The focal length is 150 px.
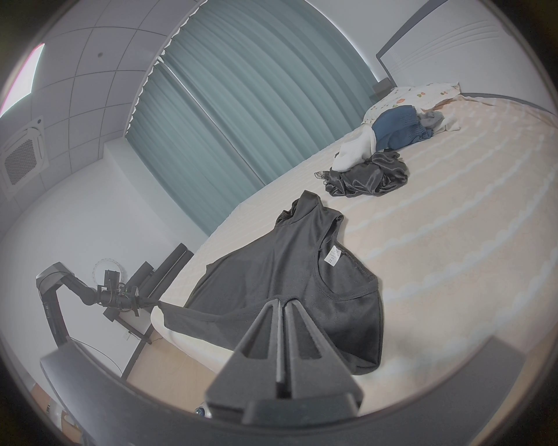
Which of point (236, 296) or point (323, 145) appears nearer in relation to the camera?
point (236, 296)

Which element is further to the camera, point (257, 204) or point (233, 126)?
point (233, 126)

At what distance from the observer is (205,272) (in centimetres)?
59.5

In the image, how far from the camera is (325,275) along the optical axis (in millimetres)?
226

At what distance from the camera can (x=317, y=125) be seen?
1.375 m

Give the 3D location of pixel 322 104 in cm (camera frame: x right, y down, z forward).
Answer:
(43.6, -119.6, 124.5)

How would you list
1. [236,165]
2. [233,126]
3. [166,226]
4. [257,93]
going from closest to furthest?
[257,93], [233,126], [236,165], [166,226]

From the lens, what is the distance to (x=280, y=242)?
1.302 feet

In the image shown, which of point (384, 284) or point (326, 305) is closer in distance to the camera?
point (384, 284)

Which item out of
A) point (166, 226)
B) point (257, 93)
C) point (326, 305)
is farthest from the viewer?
point (166, 226)

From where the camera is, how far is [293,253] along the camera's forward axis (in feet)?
1.089

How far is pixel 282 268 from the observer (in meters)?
0.311

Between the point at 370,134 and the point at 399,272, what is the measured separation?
380 millimetres

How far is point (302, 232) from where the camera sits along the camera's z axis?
36.9cm

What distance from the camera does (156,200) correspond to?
2106 millimetres

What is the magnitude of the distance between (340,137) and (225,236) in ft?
4.809

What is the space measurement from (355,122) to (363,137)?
1.338m

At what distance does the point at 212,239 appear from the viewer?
1135 millimetres

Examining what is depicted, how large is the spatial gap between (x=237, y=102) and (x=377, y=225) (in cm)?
187.5

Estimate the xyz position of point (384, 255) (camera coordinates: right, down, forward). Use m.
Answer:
(0.151, 0.046, 0.187)

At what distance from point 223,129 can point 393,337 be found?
2088 millimetres

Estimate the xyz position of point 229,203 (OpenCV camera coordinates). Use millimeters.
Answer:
(-729, -296, 2168)

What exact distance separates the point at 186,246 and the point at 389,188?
279.2 centimetres
